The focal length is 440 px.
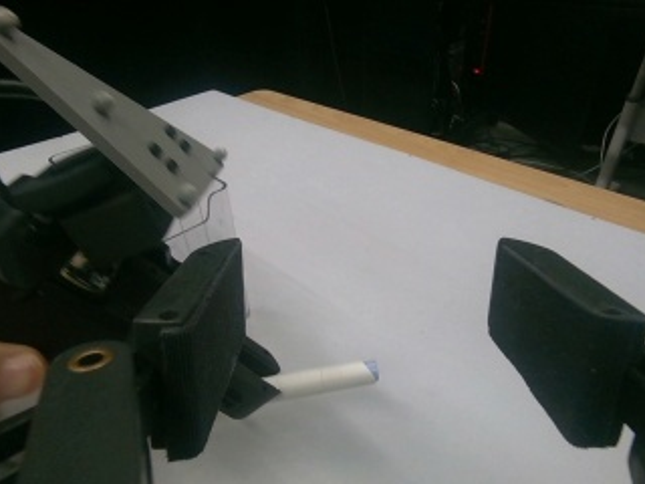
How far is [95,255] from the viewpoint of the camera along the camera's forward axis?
0.508 feet

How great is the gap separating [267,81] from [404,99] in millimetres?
567

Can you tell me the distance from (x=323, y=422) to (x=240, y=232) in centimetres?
20.1

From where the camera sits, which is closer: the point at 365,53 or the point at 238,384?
the point at 238,384

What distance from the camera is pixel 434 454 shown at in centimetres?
22.1

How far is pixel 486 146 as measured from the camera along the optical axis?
7.007ft

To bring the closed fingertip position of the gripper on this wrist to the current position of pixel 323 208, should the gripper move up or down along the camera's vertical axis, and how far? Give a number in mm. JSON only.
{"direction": "up", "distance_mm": 38}

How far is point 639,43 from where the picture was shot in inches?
60.35

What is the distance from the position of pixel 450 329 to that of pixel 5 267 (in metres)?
0.24

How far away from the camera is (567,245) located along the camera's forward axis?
1.173ft

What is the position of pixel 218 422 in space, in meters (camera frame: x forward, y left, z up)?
(0.240, 0.057, -0.099)

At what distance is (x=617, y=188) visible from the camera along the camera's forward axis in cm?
171.8

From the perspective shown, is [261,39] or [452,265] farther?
[261,39]

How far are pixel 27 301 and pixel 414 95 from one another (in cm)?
173.8

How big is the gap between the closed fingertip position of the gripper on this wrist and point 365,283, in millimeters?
221

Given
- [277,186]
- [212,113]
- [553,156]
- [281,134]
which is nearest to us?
[277,186]

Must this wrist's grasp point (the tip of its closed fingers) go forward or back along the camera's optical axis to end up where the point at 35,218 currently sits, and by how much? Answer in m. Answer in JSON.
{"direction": "forward", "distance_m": 0.034}

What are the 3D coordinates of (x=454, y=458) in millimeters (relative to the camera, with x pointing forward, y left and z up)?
(219, -66, -109)

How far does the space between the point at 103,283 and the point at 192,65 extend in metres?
1.20

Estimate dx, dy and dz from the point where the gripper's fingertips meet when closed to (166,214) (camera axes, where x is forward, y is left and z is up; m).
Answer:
(0.049, 0.066, 0.016)

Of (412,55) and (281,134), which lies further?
(412,55)

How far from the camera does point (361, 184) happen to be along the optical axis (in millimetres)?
456

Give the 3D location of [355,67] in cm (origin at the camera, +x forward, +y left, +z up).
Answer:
(166.1, -12.6, 66.3)

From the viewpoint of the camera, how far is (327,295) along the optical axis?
321mm

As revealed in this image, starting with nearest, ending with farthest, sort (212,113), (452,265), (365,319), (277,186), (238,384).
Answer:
(238,384)
(365,319)
(452,265)
(277,186)
(212,113)

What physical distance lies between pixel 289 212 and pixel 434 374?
0.696ft

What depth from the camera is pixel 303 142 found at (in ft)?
1.80
